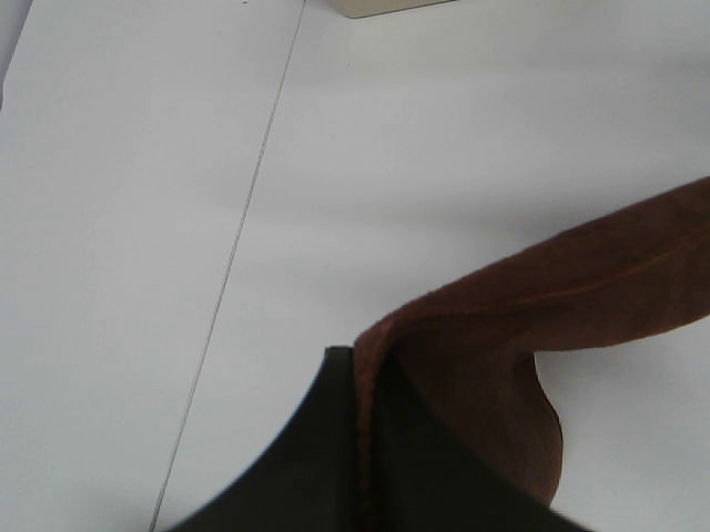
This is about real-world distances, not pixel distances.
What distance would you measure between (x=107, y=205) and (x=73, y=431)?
11.46 inches

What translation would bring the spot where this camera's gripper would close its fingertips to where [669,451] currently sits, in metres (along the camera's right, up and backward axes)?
(0.227, -0.119, -0.276)

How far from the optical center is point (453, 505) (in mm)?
63

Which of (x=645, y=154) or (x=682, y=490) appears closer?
(x=682, y=490)

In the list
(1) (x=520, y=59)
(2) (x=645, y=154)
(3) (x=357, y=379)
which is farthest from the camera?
(1) (x=520, y=59)

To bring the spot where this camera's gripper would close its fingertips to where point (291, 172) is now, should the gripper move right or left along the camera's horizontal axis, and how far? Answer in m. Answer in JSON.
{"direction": "left", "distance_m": 0.070}

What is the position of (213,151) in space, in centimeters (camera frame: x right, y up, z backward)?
(-17.3, 11.2, -67.9)

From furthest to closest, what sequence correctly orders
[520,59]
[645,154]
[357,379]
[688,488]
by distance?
[520,59], [645,154], [688,488], [357,379]

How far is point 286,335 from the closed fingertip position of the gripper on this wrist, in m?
0.459

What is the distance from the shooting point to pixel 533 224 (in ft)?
1.568

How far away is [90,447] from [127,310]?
0.542 feet

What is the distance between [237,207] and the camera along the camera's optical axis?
640 millimetres

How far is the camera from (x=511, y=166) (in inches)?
19.63

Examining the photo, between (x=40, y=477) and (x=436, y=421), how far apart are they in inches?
30.45

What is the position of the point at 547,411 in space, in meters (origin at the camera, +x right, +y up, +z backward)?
(0.151, -0.132, -0.428)

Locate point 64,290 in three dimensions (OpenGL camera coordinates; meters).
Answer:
(-0.390, -0.067, -0.748)

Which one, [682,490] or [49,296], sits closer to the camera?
[682,490]

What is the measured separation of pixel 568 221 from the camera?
1.528ft

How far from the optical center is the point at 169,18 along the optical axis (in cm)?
77.9

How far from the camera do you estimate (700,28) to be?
452mm

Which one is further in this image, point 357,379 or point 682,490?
point 682,490

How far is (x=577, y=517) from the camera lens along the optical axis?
414 mm

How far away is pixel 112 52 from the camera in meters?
0.821

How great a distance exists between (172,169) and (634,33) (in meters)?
0.533

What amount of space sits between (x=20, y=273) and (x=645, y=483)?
2.666 feet

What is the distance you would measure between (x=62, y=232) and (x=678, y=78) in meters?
0.760

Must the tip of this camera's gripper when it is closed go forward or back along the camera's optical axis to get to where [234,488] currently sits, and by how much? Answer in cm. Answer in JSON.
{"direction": "back", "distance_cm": 5.2}
